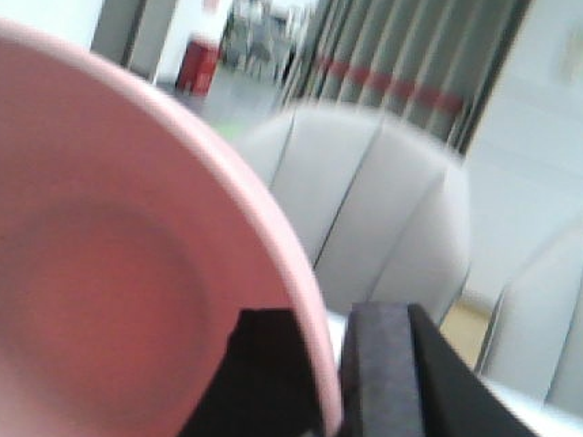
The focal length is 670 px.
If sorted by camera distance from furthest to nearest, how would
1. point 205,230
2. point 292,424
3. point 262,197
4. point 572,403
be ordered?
point 572,403 > point 205,230 > point 262,197 > point 292,424

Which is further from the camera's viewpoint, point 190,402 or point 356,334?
point 190,402

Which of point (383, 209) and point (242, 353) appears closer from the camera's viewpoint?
point (242, 353)

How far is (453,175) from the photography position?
1122 mm

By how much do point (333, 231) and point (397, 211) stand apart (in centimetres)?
12.4

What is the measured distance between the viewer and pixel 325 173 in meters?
1.173

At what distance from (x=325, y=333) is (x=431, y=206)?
1.006 m

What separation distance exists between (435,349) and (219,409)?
3.3 centimetres

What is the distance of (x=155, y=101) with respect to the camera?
10.8 cm

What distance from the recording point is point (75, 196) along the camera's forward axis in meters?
0.159

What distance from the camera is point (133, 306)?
0.548 feet

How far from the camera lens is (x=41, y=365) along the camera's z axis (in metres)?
0.172

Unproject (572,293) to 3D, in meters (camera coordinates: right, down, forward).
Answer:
(0.427, 0.114, 1.014)

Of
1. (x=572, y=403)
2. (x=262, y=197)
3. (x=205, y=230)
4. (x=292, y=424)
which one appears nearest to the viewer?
(x=292, y=424)

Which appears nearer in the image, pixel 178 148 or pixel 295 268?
pixel 295 268

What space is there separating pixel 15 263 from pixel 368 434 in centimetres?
10.9

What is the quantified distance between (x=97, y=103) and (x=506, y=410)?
0.090 metres

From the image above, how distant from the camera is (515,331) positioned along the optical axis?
971mm

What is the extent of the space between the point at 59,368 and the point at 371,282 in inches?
38.51

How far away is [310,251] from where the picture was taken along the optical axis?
1185mm

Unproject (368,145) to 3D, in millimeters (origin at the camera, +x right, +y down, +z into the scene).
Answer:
(138, -130, 1182)

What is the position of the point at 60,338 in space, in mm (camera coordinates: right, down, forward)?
(-57, 30, 171)

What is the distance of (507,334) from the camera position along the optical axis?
971mm
